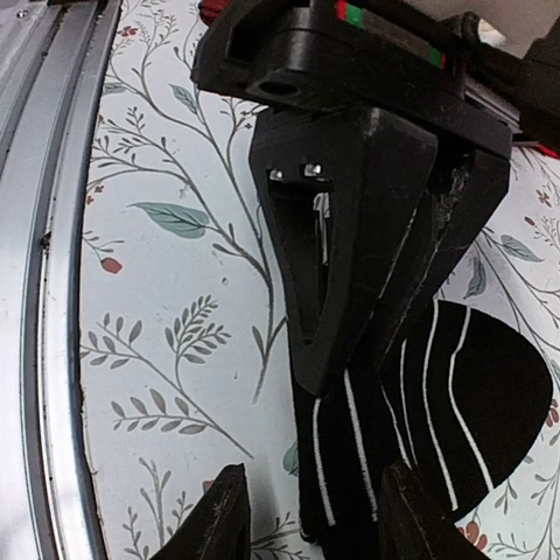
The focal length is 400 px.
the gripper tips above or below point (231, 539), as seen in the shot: above
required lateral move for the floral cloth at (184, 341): left
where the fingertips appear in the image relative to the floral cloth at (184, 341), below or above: below
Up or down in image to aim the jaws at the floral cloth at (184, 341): up
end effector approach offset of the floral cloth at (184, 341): 46 millimeters
